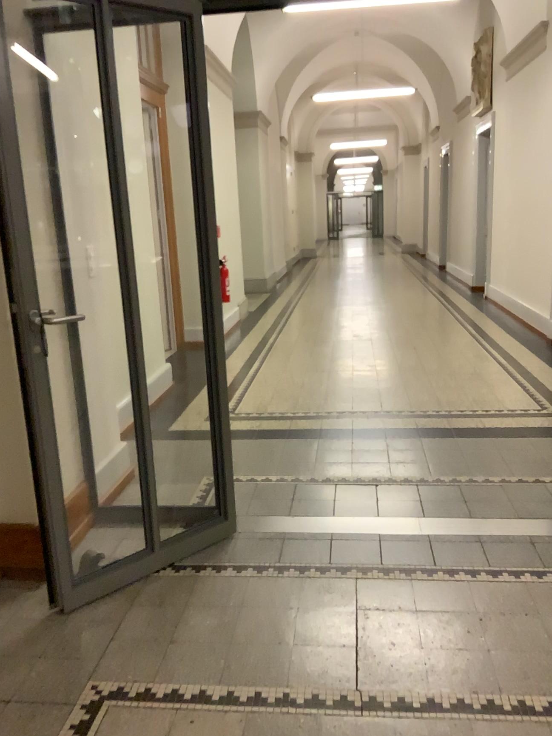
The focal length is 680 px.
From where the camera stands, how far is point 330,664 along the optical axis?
6.76ft

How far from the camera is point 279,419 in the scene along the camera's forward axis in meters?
4.48

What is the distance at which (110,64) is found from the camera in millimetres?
2628

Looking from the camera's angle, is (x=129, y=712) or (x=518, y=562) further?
(x=518, y=562)

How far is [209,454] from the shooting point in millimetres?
3737

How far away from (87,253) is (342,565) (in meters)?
1.80

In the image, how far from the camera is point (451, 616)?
7.47 feet

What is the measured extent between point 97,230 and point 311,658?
85.3 inches

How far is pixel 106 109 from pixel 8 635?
194 centimetres

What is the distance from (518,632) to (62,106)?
2807 mm

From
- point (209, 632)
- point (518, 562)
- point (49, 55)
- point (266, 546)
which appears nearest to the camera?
point (209, 632)

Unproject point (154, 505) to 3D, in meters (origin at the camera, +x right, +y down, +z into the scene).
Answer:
(-0.54, 0.61, 3.05)

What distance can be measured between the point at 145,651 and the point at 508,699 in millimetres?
1087

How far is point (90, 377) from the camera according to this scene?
312 centimetres

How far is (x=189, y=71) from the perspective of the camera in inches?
100

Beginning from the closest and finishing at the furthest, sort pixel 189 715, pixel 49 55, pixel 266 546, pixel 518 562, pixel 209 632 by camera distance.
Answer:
1. pixel 189 715
2. pixel 209 632
3. pixel 518 562
4. pixel 266 546
5. pixel 49 55

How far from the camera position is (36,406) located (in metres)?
2.23

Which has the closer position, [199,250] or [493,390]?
[199,250]

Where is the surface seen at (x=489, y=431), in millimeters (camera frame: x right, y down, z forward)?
(1285, 384, 4119)

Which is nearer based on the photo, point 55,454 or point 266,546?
point 55,454

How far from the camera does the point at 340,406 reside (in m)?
4.72

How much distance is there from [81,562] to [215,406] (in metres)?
0.80

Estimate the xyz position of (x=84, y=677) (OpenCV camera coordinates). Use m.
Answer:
(-0.58, 0.93, 2.06)
